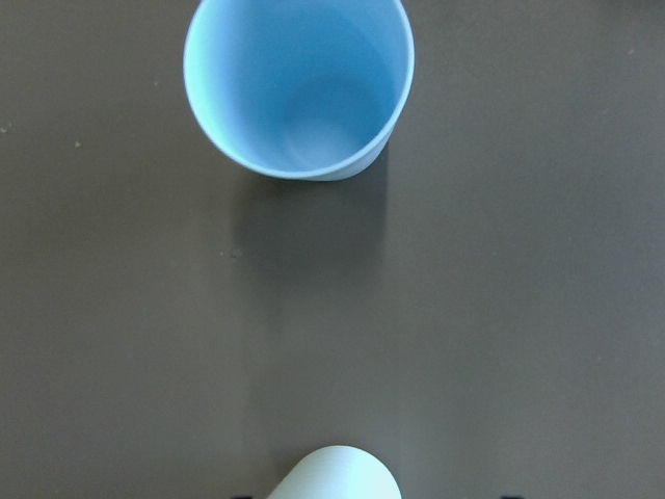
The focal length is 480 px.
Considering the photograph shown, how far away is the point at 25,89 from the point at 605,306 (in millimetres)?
319

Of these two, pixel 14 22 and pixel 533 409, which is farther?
pixel 14 22

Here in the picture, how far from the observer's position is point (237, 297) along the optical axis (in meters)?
0.25

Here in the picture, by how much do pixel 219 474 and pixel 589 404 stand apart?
185 mm

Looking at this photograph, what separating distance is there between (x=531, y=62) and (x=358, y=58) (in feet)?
0.27

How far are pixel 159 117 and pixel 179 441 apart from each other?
17.0 cm

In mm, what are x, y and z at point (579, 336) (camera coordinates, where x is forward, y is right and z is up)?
(222, 114, -41)

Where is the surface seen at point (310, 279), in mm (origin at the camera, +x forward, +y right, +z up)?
(241, -12, -16)

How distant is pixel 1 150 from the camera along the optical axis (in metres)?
0.27

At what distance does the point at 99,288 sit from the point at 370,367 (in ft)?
0.49

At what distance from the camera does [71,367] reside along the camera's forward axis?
260 mm

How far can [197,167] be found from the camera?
0.25 meters

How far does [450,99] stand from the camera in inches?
9.08

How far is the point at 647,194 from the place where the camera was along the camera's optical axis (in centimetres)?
21.8

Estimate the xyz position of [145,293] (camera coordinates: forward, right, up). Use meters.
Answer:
(0.254, -0.099, -0.024)

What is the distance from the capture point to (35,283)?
0.26 meters

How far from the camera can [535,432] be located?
225 millimetres

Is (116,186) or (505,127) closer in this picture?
(505,127)

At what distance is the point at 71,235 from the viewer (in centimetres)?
26.0

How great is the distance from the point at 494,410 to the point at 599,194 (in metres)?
0.11

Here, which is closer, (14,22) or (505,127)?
(505,127)
